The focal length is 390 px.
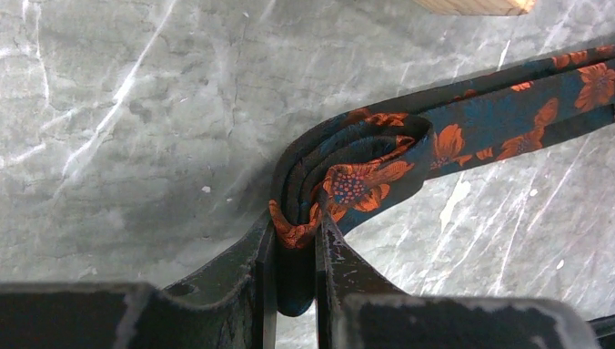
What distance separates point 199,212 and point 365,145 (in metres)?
0.073

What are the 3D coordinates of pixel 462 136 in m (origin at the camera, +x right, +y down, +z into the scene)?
(0.082, -0.020, 0.206)

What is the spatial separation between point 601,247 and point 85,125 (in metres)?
0.436

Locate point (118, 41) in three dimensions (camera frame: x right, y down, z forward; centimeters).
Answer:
(-6.1, -4.3, 12.6)

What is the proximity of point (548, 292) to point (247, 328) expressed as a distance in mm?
363

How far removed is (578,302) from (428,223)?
269 millimetres

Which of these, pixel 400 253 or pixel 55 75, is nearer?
pixel 55 75

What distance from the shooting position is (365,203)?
16.0cm

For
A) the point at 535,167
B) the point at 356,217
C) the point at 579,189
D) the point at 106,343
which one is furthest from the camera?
the point at 579,189

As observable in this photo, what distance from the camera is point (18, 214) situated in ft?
0.425

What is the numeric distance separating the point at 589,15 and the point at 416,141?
168 millimetres

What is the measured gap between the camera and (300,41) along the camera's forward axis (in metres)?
0.156

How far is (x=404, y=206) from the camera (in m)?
0.215

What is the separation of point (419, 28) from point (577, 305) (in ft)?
1.177

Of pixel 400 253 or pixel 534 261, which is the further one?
pixel 534 261

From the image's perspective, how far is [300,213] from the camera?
0.450 ft

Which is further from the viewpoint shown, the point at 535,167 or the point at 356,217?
the point at 535,167

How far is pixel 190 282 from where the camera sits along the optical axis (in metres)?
0.081

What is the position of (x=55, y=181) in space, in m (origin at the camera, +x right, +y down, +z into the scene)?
(-0.084, 0.002, 0.132)

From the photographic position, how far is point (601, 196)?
0.331m

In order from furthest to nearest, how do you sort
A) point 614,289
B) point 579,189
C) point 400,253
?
point 614,289 → point 579,189 → point 400,253

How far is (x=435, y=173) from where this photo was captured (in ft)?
0.703

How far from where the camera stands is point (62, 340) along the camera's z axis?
3.2cm
